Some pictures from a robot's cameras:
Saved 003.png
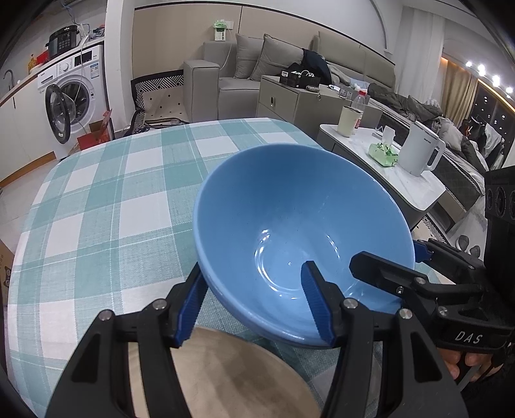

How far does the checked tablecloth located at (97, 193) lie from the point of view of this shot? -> approximately 0.257 m
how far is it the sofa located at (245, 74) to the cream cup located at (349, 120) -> approximately 1.260 m
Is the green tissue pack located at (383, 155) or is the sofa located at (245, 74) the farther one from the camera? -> the sofa
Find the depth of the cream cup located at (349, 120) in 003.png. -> approximately 0.714 m
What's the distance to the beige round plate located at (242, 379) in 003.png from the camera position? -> approximately 0.118 m
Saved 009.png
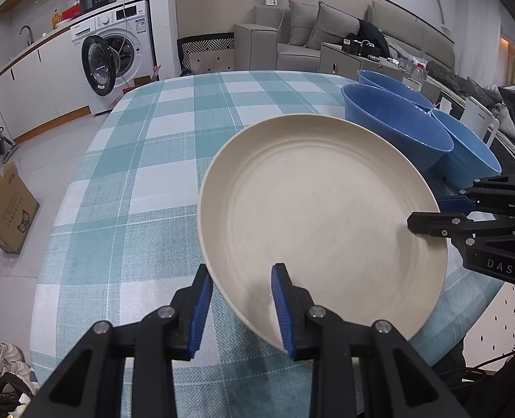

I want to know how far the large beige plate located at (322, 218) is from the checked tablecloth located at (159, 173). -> approximately 0.187 m
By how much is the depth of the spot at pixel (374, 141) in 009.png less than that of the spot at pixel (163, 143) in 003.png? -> 0.193 m
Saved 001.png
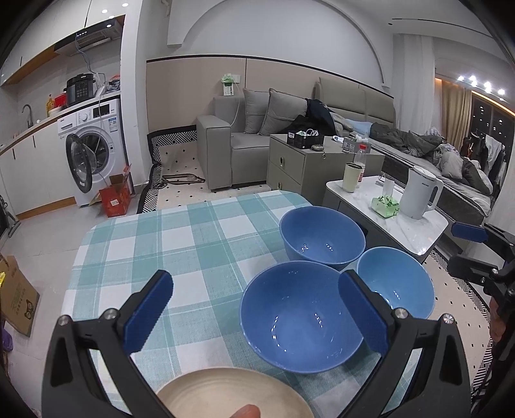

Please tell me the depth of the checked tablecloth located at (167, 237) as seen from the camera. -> approximately 0.440 m
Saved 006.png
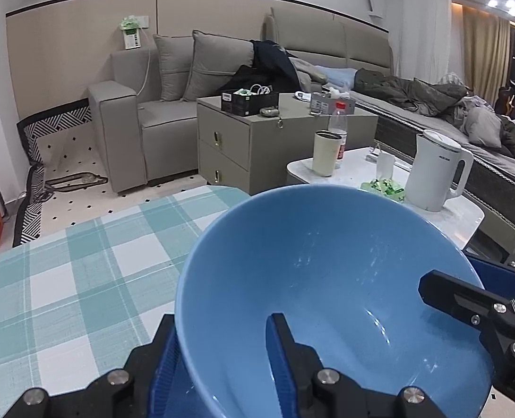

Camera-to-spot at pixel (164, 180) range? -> approximately 1.556 m
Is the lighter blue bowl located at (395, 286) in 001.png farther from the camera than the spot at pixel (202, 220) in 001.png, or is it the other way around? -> the spot at pixel (202, 220) in 001.png
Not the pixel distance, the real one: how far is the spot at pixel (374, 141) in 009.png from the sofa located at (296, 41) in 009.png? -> approximately 1.926 m
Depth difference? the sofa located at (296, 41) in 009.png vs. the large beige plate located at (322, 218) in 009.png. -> approximately 1.330 m
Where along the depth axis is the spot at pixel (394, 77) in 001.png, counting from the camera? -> approximately 2.221 m
